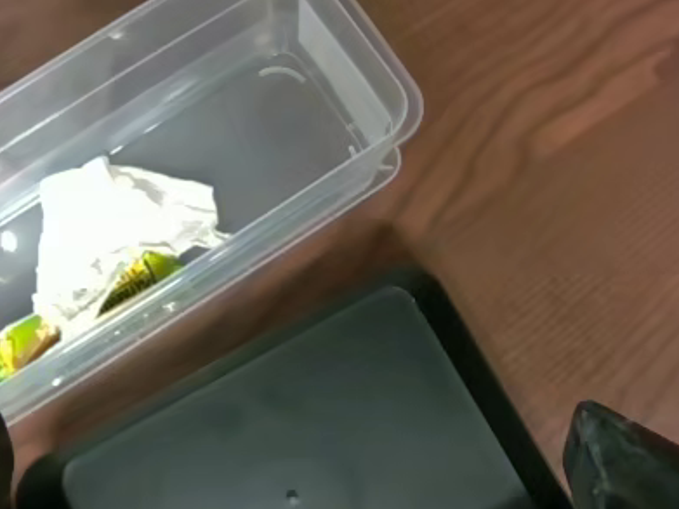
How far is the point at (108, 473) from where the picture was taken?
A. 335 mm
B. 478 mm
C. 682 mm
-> A. 335 mm
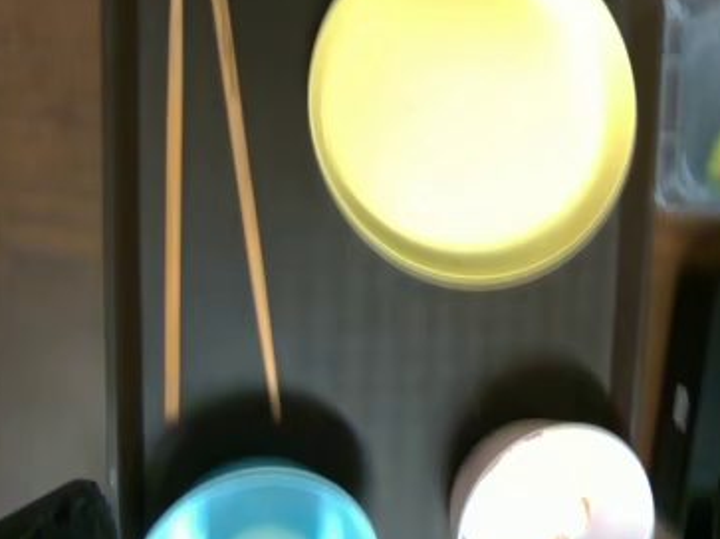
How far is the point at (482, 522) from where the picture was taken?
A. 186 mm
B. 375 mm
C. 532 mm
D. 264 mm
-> B. 375 mm
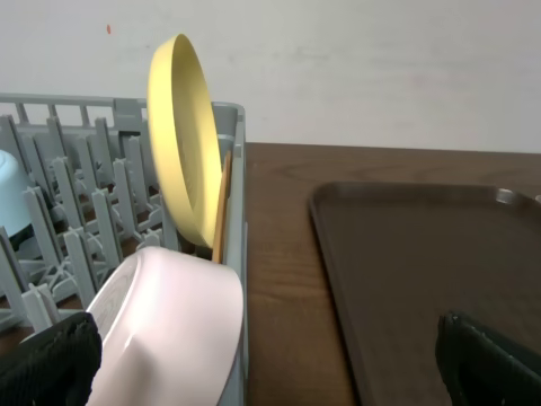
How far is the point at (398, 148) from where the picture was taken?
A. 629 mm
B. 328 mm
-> A. 629 mm
